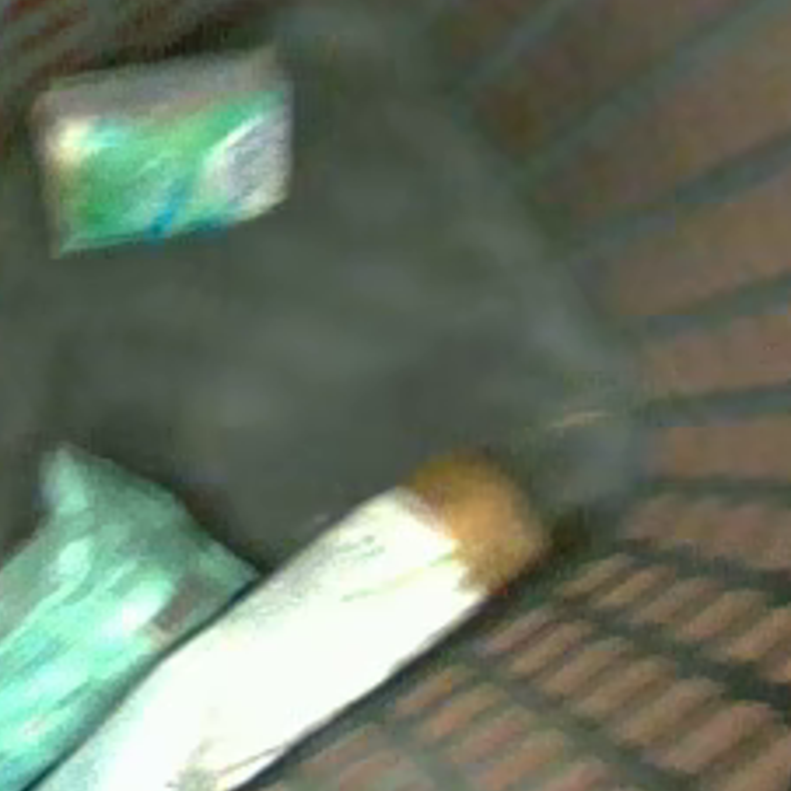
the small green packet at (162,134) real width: 6 cm.
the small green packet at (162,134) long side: 8 cm.
